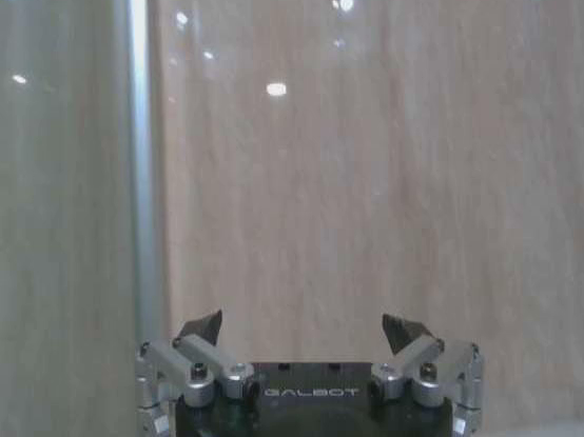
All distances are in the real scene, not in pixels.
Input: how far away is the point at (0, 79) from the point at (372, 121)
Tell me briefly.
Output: approx 577 mm
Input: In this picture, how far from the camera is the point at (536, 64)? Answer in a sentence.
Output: It's roughly 555 mm from the lens.
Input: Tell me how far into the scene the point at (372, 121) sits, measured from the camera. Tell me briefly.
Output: 546 mm from the camera.
